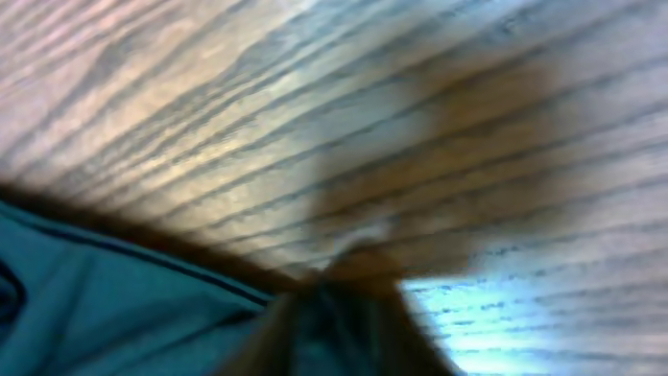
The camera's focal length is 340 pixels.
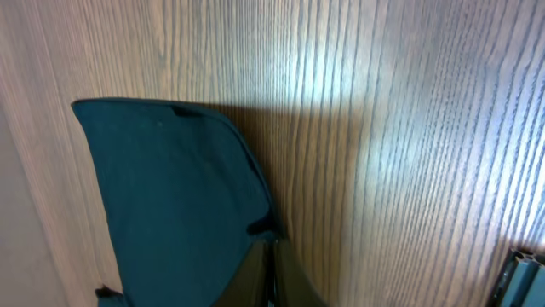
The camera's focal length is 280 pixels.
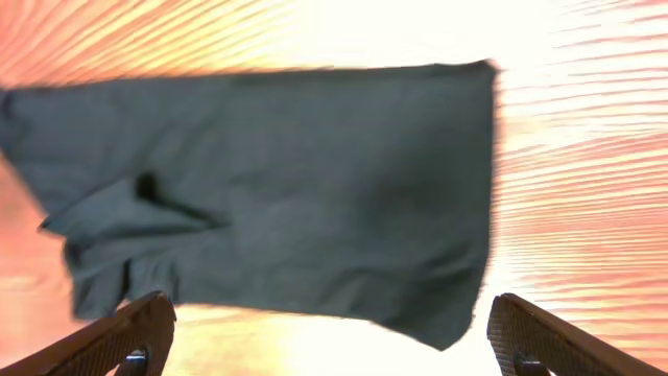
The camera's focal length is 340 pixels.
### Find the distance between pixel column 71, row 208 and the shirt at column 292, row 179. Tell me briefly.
Roughly 0.224 meters in a straight line.

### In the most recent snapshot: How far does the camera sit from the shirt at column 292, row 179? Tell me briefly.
0.274 meters.

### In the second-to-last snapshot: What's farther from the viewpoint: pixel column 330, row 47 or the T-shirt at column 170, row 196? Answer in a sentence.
The T-shirt at column 170, row 196 is more distant.

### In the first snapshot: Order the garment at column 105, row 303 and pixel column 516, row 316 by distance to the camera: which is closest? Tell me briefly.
Closer: pixel column 516, row 316

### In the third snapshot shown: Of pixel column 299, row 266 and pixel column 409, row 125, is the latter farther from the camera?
no

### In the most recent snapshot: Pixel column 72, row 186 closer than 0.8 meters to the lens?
yes

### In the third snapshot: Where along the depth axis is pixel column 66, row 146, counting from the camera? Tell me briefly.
Estimated at 0.324 meters.

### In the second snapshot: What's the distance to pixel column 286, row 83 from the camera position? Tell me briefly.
About 0.267 meters from the camera.

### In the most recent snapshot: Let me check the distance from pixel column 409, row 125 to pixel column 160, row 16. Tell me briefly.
About 0.223 meters apart.

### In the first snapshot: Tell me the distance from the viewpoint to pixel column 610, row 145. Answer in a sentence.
The depth is 0.077 meters.

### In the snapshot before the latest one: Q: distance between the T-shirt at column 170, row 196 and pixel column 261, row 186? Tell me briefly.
approx 0.147 meters

